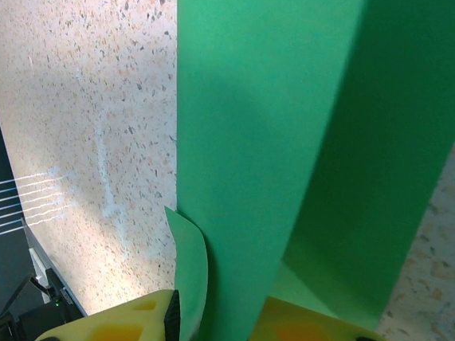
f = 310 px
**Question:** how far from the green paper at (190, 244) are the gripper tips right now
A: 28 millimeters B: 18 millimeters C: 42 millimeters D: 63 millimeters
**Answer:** C: 42 millimeters

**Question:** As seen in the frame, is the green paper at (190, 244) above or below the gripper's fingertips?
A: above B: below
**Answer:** A: above

